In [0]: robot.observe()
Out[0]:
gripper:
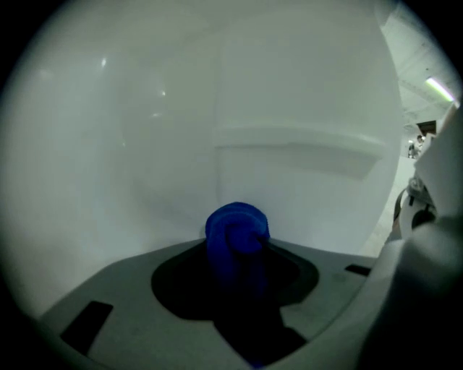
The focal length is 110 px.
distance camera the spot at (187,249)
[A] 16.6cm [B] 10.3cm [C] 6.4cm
C

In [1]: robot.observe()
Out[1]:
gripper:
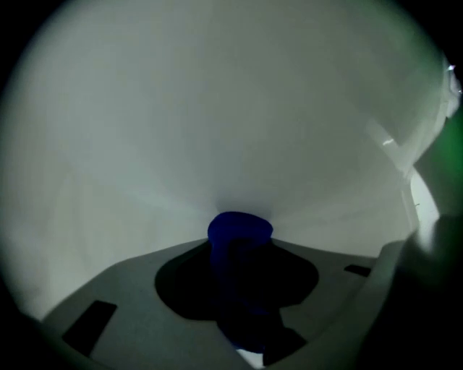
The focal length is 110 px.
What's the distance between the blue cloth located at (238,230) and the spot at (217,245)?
2.3cm.

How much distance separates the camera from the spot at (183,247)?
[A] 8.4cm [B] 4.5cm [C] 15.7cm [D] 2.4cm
A

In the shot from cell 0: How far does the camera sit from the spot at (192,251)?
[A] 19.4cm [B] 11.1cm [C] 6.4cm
C

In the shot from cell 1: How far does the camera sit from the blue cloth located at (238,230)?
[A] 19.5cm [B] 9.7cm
B

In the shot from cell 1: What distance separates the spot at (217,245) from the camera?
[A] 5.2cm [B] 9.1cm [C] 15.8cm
B

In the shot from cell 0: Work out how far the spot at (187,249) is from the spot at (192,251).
0.3cm.

